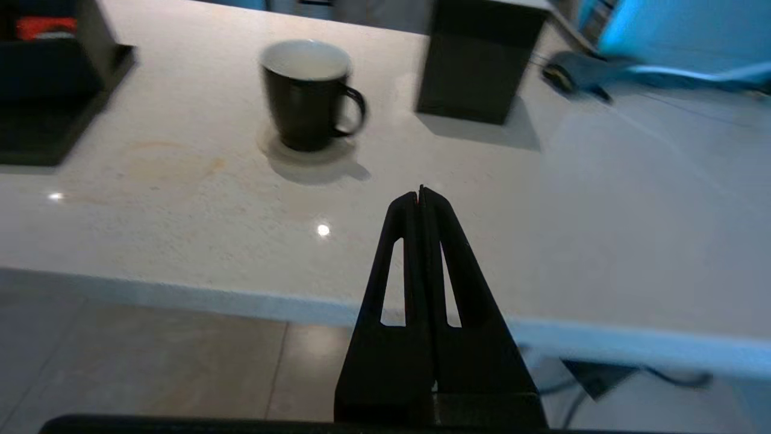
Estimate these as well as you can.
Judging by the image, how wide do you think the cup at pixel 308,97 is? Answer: 3.2 inches.
